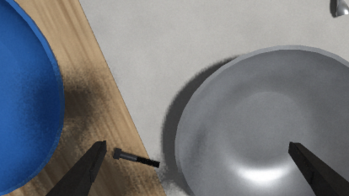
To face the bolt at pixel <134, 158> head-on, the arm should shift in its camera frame down.
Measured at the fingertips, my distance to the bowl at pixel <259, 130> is fourteen centimetres.
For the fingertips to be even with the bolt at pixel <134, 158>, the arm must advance eleven centimetres.
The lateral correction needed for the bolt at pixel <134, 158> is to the left.
